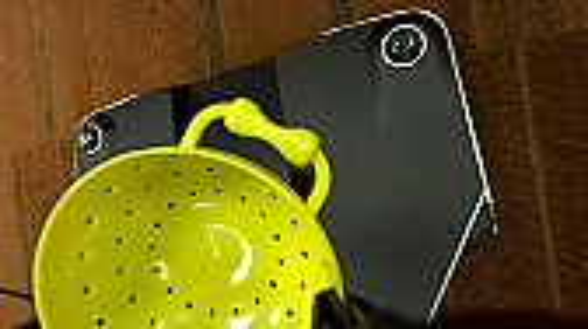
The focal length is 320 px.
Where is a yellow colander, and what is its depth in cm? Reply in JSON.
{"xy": [183, 246], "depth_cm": 15.2}
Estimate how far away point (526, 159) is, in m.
0.589
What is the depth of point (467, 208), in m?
0.357
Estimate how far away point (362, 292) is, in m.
0.395
